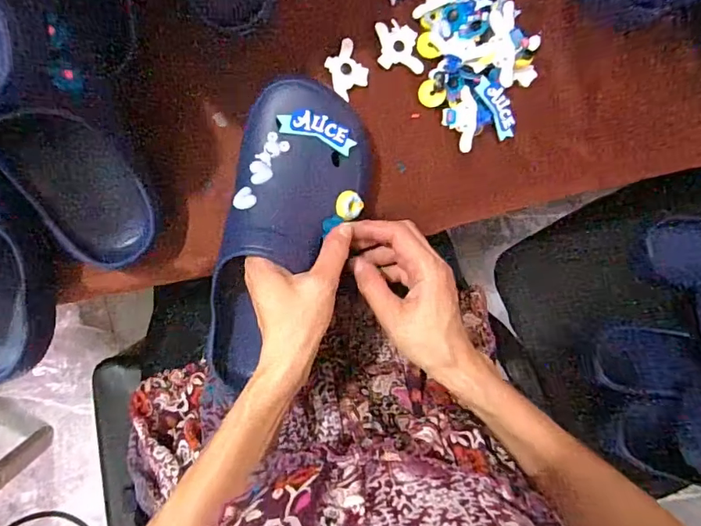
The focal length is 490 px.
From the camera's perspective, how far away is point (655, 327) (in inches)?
25.46

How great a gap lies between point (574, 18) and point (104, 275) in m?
0.512

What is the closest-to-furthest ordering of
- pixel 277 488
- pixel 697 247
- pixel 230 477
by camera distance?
pixel 277 488, pixel 230 477, pixel 697 247

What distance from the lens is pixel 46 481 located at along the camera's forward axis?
1072mm

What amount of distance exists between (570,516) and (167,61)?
46.8 cm

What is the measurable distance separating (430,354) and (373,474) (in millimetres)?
93

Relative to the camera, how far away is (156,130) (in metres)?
0.396

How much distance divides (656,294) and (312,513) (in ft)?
1.771

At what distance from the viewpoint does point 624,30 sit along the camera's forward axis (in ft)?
1.512

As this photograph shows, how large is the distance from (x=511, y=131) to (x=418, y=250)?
6.83 inches

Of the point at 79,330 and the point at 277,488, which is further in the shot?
the point at 79,330

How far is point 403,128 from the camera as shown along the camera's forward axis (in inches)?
18.23

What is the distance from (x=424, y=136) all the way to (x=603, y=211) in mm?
369

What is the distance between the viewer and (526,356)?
0.721 meters

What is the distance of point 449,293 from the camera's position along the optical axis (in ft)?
1.246

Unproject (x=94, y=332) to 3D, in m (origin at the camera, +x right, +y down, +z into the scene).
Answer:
(-0.542, 0.144, 1.003)

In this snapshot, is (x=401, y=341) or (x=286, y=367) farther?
(x=401, y=341)

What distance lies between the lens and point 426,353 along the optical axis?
14.78 inches

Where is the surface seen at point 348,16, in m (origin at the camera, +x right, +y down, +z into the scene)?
(-0.002, -0.230, 0.435)

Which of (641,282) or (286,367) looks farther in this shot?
(641,282)

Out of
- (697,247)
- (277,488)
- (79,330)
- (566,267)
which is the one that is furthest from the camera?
(79,330)

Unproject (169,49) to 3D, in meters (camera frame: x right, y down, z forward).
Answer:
(-0.151, -0.179, 0.383)

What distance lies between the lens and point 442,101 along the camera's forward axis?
449 millimetres
